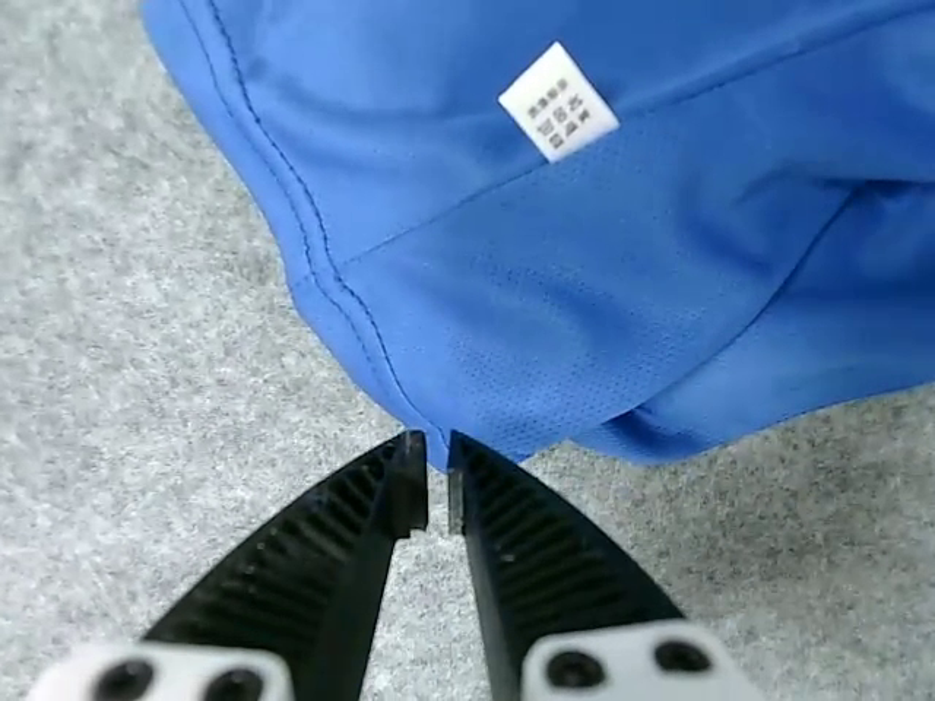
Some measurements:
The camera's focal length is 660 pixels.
Is the white tag at <552, 102> small enough across to fit a 1.5 in opening?
[A] No [B] Yes

[B]

How much distance separates the camera from the white tag at <552, 102>?
[A] 2.2 in [B] 9.9 in [C] 6.0 in [D] 3.6 in

[C]

